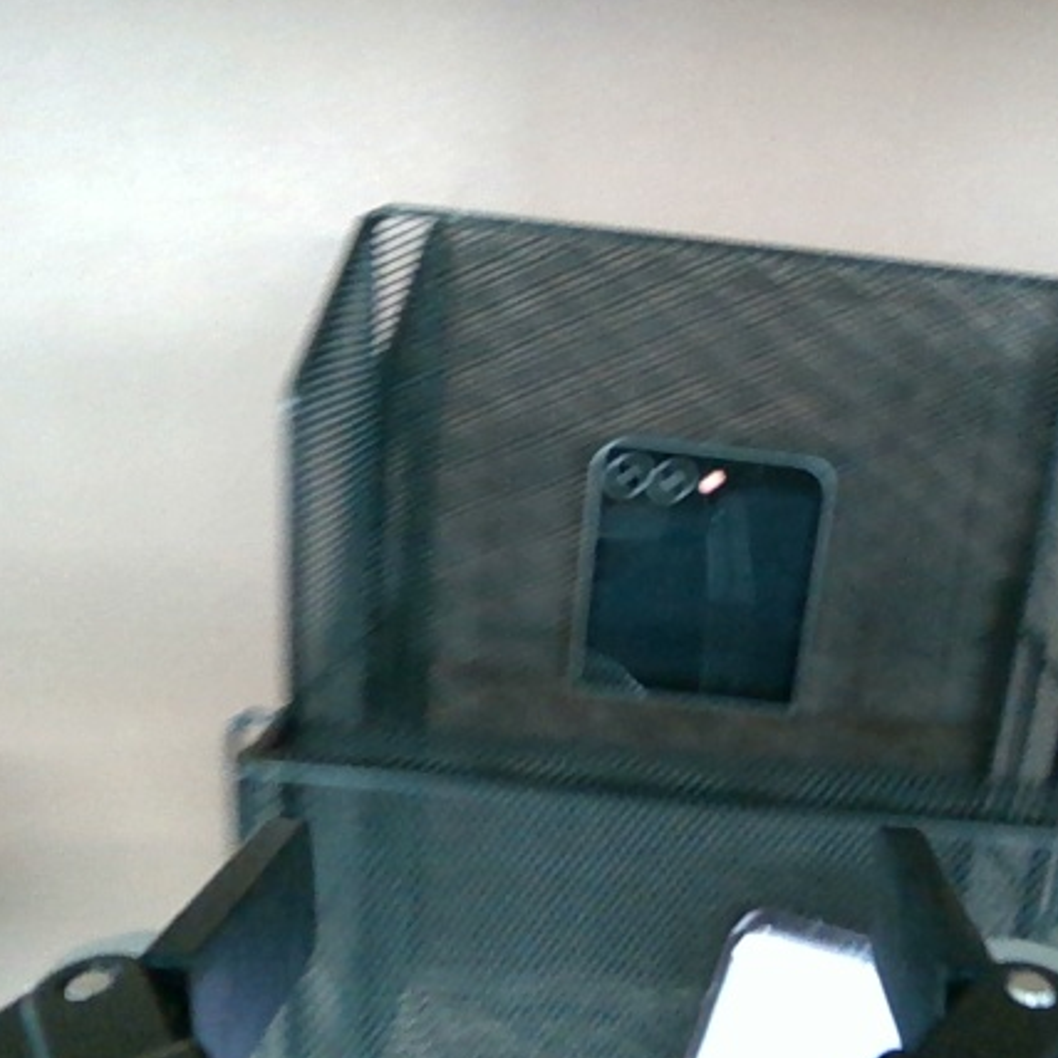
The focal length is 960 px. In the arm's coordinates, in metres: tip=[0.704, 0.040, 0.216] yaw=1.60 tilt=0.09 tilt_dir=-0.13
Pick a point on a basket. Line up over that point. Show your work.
Basket: pixel (362, 472)
Going straight down, the gripper lands at: (631, 606)
Gap right in the picture ≈ -0.082 m
Gap up in the picture ≈ 0.042 m
Picture right, in the arm's axes = (cos(yaw), sin(yaw)) = (cos(1.60), sin(1.60)) = (-0.029, 1.000)
Picture up, in the arm's axes = (-sin(yaw), cos(yaw)) = (-1.000, -0.029)
Move = gap right × picture right + gap up × picture up = -0.082 × (-0.029, 1.000) + 0.042 × (-1.000, -0.029) = (-0.040, -0.083) m
New position = tip + move = (0.704, 0.040) + (-0.040, -0.083) = (0.664, -0.043) m
Length of the move = √((-0.040)² + (-0.083)²) = 0.092 m
Lined up before the move (within 0.02 m)? 0.092 ≥ 0.02, so no
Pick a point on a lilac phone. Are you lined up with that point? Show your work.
Lilac phone: pixel (796, 1017)
Going straight down, the gripper lands at: (631, 606)
Gap right in the picture ≈ 0.045 m
Gap up in the picture ≈ -0.097 m
Picture right, in the arm's axes = (cos(yaw), sin(yaw)) = (cos(1.60), sin(1.60)) = (-0.029, 1.000)
Picture up, in the arm's axes = (-sin(yaw), cos(yaw)) = (-1.000, -0.029)
Move = gap right × picture right + gap up × picture up = 0.045 × (-0.029, 1.000) + (-0.097) × (-1.000, -0.029) = (0.096, 0.048) m
New position = tip + move = (0.704, 0.040) + (0.096, 0.048) = (0.800, 0.088) m
Length of the move = √(0.096² + 0.048²) = 0.107 m
Lined up (within 0.02 m)? 0.107 ≥ 0.02, so no
